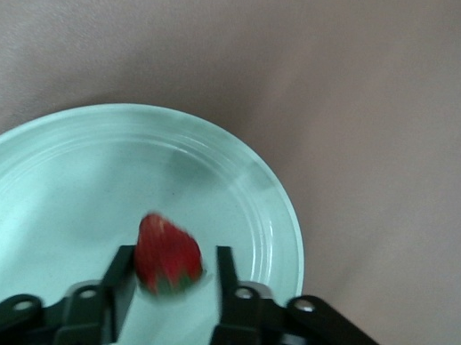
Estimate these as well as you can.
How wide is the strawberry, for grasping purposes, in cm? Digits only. 2.7
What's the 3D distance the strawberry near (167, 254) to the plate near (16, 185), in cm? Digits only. 8.2
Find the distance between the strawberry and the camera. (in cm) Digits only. 14.2
